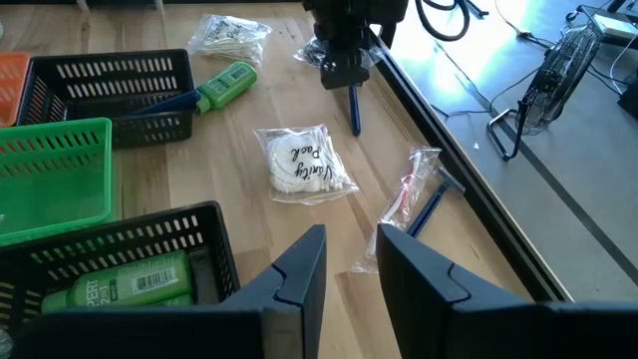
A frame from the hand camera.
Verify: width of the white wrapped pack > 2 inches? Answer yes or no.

yes

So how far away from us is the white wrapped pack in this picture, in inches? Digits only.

13.4

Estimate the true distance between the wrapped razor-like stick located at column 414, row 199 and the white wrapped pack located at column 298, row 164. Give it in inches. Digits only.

5.4

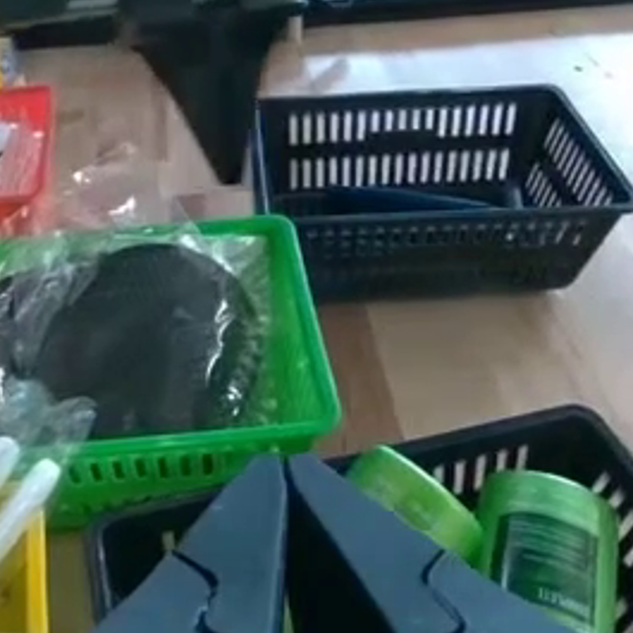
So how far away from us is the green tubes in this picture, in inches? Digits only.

7.9

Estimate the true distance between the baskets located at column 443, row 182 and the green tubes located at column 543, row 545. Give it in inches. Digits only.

10.0

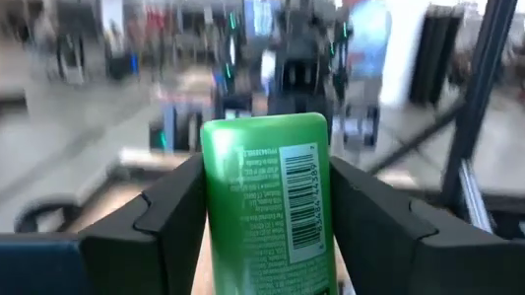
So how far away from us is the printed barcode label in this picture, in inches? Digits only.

3.5

